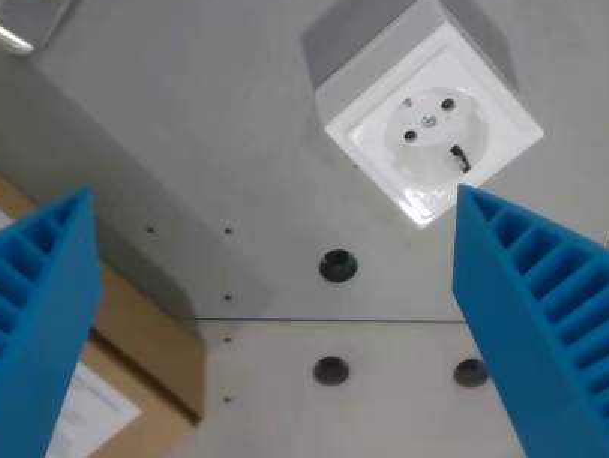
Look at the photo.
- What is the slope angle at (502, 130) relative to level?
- 15°.
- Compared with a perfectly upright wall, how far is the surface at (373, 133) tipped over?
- 76°.
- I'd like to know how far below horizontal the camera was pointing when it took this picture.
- 62°.
